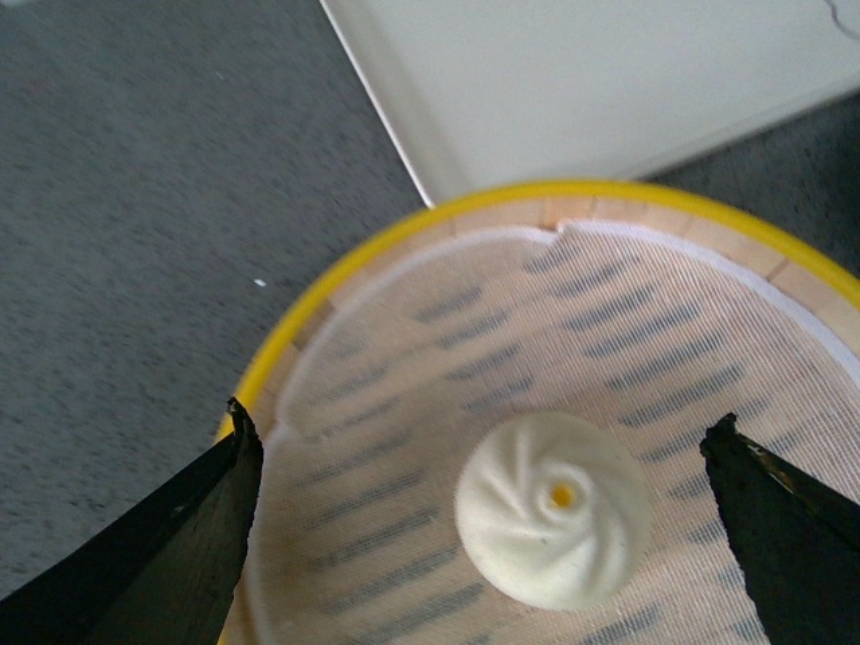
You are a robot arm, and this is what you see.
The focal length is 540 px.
Input: Work out how far the yellow-rimmed wooden steamer basket near (649, 312) is from the camera's viewpoint. Report lengths in cm.
Output: 19.9
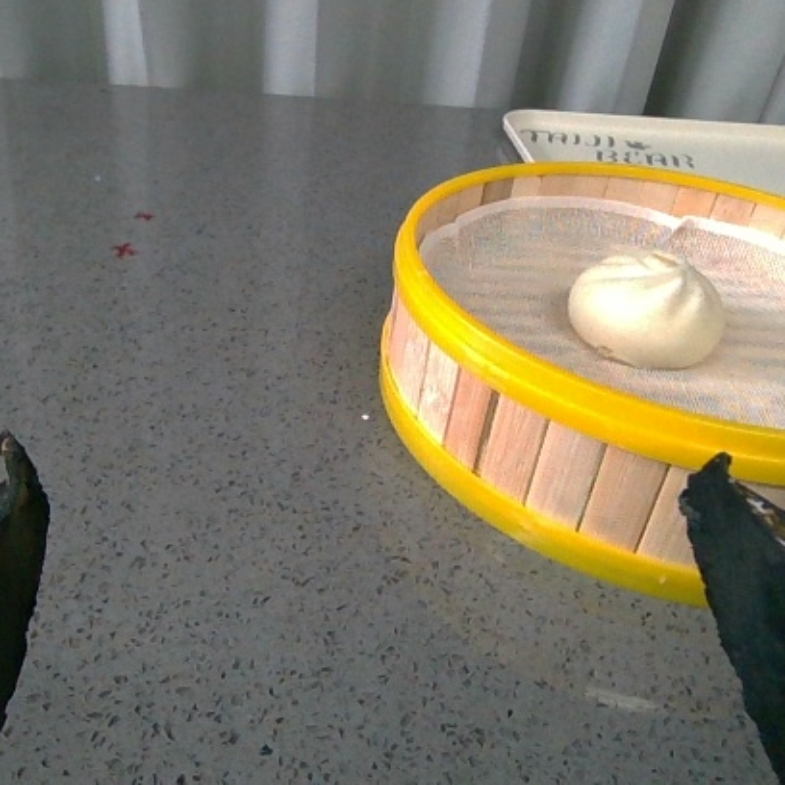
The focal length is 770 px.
Input: Work out how far the cream-white bun near (645, 308) is from the camera's viewpoint. Report lengths in cm.
Output: 28.8
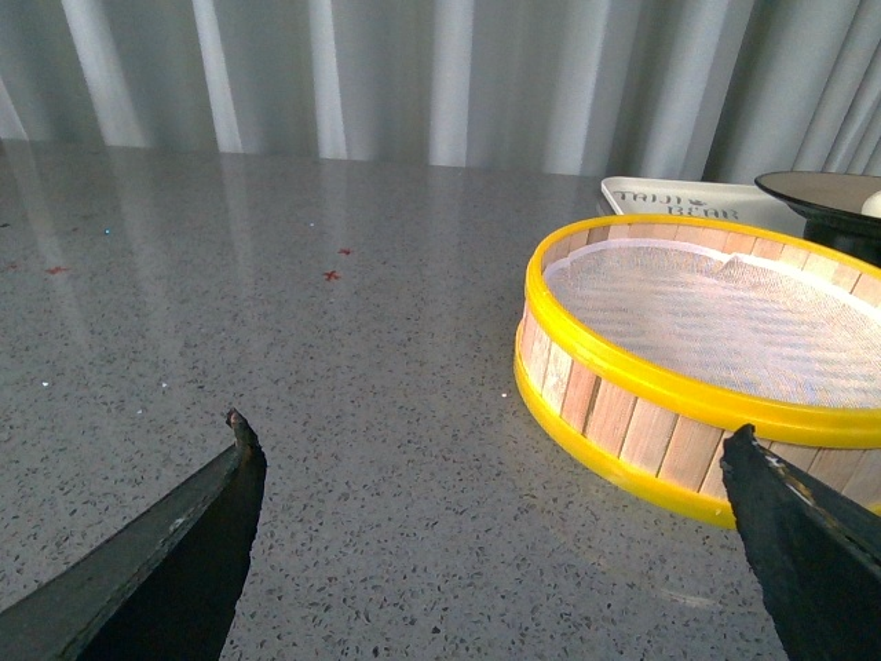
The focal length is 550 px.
Input: Work out how far the yellow-rimmed wooden steamer basket near (647, 426) is from the camera's viewpoint. Report lengths in cm.
Output: 23.4
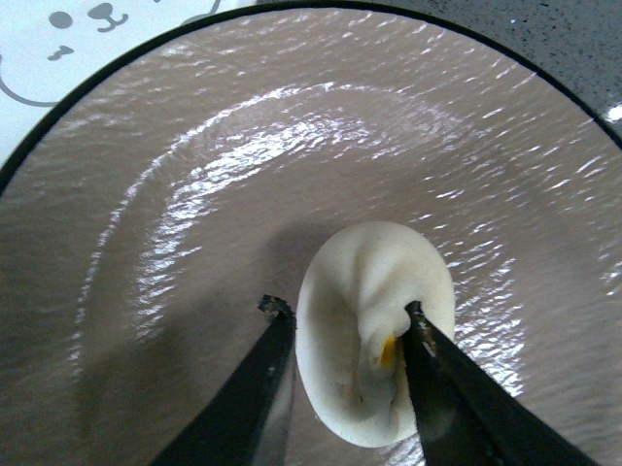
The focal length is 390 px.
Input: Work out how far the cream-white bun near (376, 267) is from the camera's viewpoint. Report lengths in cm.
Output: 9.5
